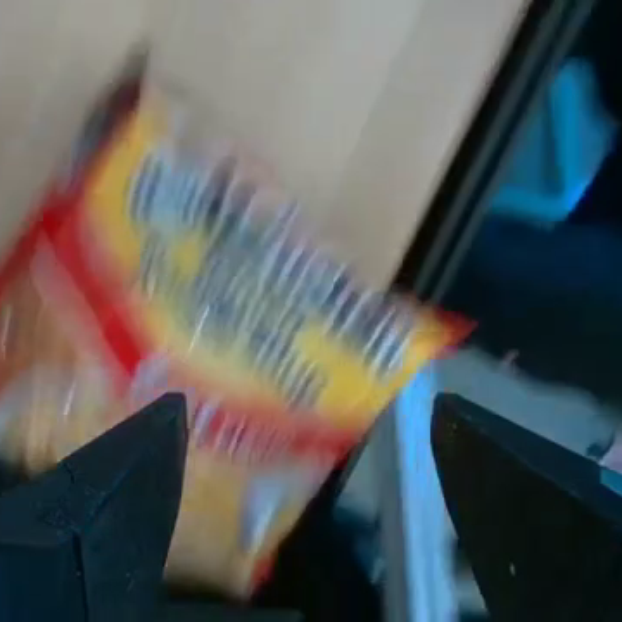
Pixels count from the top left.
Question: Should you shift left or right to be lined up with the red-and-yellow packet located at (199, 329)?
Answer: Left.

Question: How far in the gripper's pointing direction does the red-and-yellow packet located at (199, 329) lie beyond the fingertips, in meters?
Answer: About 0.088 m.

